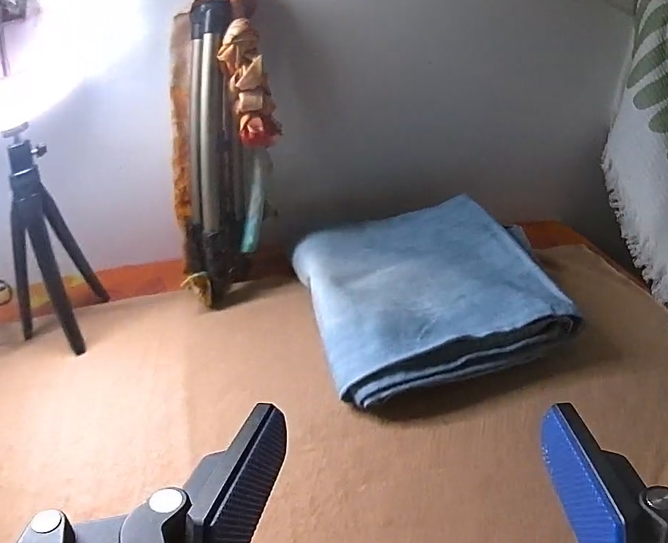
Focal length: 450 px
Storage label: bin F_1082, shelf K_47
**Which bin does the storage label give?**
The label gives bin F_1082.

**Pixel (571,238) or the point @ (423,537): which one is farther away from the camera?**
Pixel (571,238).

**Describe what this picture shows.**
A folded piece of blue denim-like fabric lies on a tan cloth in front of a pale wall, with a small black tripod and a folded metal-legged stand behind it and two gripper fingers in the foreground.

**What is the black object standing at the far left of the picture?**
It is a small tripod with a bright light on top.

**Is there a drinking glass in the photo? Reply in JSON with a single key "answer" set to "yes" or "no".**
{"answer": "no"}

